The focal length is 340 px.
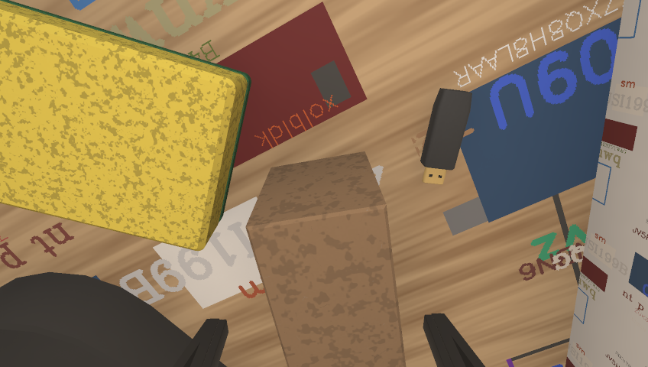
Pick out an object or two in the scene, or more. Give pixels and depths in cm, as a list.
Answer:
- sponge (115, 128): 10.0 cm
- plug (445, 134): 12.0 cm
- box (328, 264): 9.2 cm

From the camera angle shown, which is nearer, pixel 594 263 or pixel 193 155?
pixel 193 155

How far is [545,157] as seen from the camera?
0.431ft

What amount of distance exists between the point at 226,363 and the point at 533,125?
17.6cm

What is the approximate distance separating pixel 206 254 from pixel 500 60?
0.138 m

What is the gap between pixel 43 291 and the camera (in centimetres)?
13.9

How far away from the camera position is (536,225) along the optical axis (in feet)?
0.468

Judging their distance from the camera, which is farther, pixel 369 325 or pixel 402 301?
pixel 402 301

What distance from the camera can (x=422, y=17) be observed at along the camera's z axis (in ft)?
0.371

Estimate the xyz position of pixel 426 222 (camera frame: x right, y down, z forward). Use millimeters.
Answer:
(43, 16, 142)

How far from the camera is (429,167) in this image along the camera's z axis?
0.410ft

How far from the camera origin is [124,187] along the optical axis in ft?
0.352

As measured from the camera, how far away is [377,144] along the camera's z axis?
0.129 metres

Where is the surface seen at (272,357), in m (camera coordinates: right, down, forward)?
(-0.026, 0.087, 0.170)

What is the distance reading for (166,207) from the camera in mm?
110

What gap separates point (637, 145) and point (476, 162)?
0.162 ft

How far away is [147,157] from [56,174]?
3.0cm
